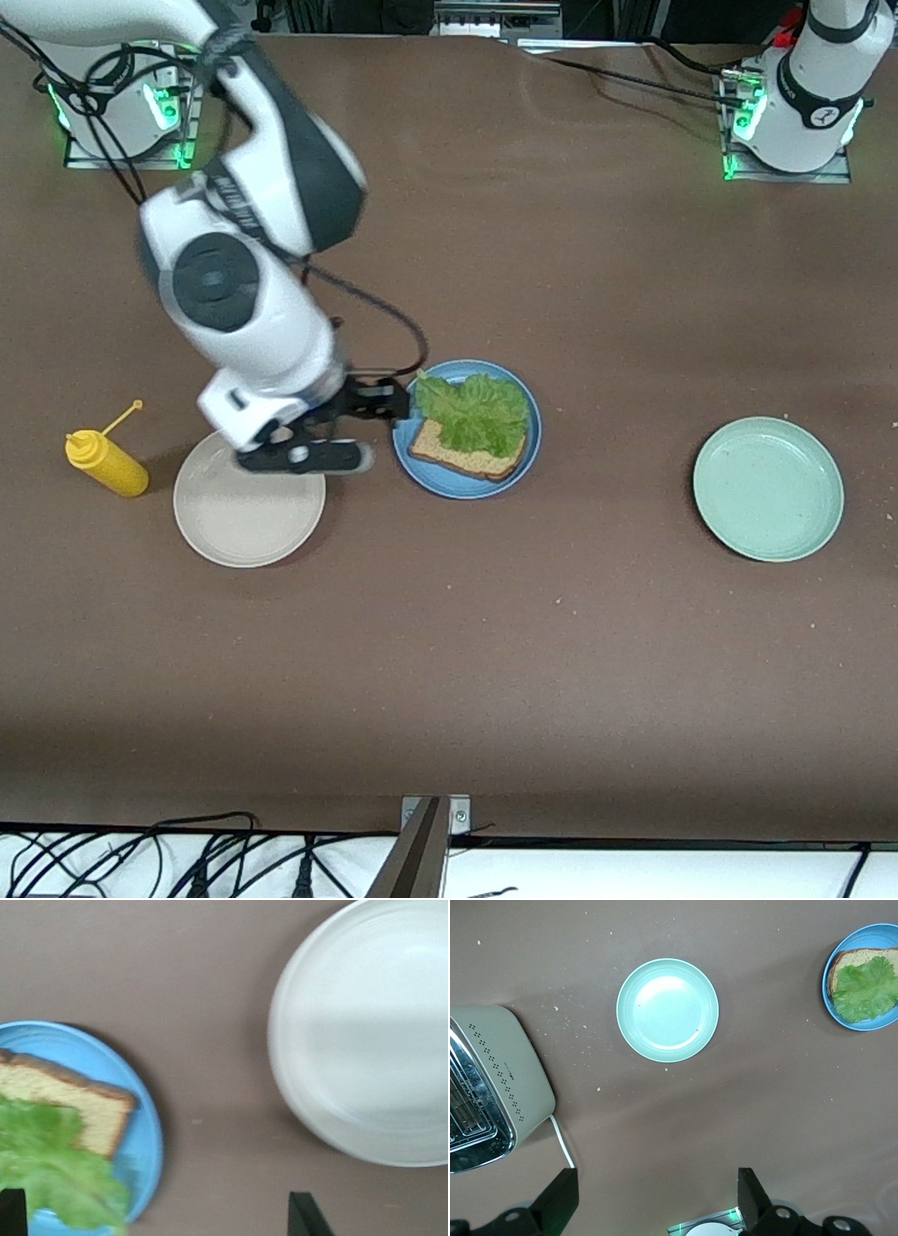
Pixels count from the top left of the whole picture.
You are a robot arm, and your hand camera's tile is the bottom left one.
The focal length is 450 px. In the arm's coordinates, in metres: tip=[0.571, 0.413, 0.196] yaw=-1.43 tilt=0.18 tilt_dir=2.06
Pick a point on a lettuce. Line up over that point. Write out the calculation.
Lettuce: at (28, 1157)
Spot straight below the gripper: (216, 1071)
Gap right in the picture ≈ -0.149 m
Gap up in the picture ≈ -0.067 m
Picture right, in the arm's axes = (cos(yaw), sin(yaw)) = (cos(-1.43), sin(-1.43)) = (0.140, -0.990)
Picture up, in the arm's axes = (-sin(yaw), cos(yaw)) = (0.990, 0.140)
Move = gap right * picture right + gap up * picture up = -0.149 * (0.140, -0.990) + (-0.067) * (0.990, 0.140) = (-0.087, 0.138) m
New position = tip + move = (0.571, 0.413) + (-0.087, 0.138) = (0.484, 0.551) m
Length of the move = sqrt((-0.087)^2 + 0.138^2) = 0.163 m
Lined up before moving (within 0.02 m)? 0.163 >= 0.02, so no
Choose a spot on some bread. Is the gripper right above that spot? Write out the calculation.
Bread: at (68, 1095)
Spot straight below the gripper: (216, 1071)
Gap right in the picture ≈ -0.116 m
Gap up in the picture ≈ -0.017 m
Picture right, in the arm's axes = (cos(yaw), sin(yaw)) = (cos(-1.43), sin(-1.43)) = (0.140, -0.990)
Picture up, in the arm's axes = (-sin(yaw), cos(yaw)) = (0.990, 0.140)
Move = gap right * picture right + gap up * picture up = -0.116 * (0.140, -0.990) + (-0.017) * (0.990, 0.140) = (-0.033, 0.112) m
New position = tip + move = (0.571, 0.413) + (-0.033, 0.112) = (0.538, 0.525) m
Length of the move = sqrt((-0.033)^2 + 0.112^2) = 0.117 m
Lined up (within 0.02 m)? 0.117 >= 0.02, so no
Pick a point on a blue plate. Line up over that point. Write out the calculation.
Blue plate: at (147, 1153)
Spot straight below the gripper: (216, 1071)
Gap right in the picture ≈ -0.055 m
Gap up in the picture ≈ -0.065 m
Picture right, in the arm's axes = (cos(yaw), sin(yaw)) = (cos(-1.43), sin(-1.43)) = (0.140, -0.990)
Picture up, in the arm's axes = (-sin(yaw), cos(yaw)) = (0.990, 0.140)
Move = gap right * picture right + gap up * picture up = -0.055 * (0.140, -0.990) + (-0.065) * (0.990, 0.140) = (-0.072, 0.045) m
New position = tip + move = (0.571, 0.413) + (-0.072, 0.045) = (0.499, 0.458) m
Length of the move = sqrt((-0.072)^2 + 0.045^2) = 0.085 m
Lined up before moving (within 0.02 m)? 0.085 >= 0.02, so no
